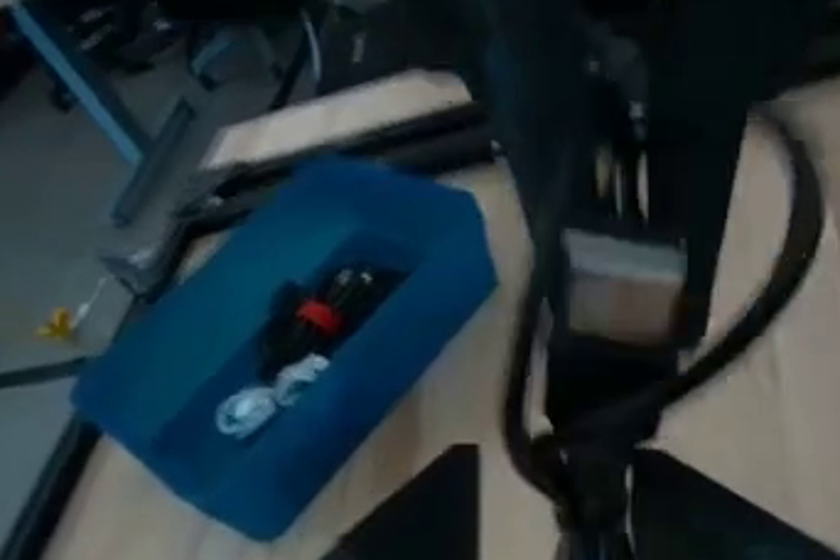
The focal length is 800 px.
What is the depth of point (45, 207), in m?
3.325
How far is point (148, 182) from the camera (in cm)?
312.0
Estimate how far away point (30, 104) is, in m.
4.270
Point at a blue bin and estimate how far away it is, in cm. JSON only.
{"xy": [352, 212], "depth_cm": 64.0}
